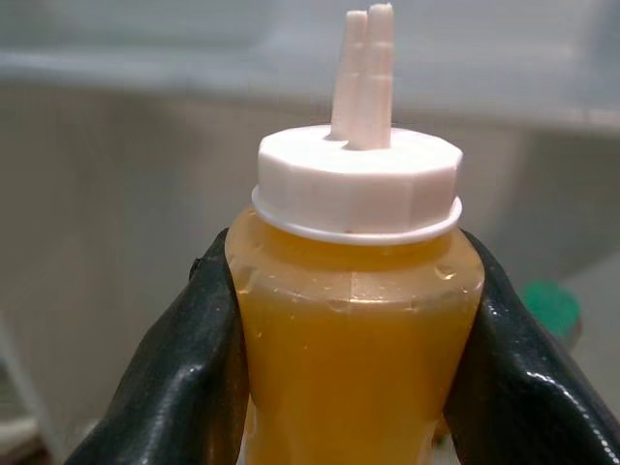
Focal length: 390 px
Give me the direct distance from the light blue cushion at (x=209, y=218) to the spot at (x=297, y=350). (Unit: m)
not in frame
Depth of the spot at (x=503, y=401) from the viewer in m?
0.059
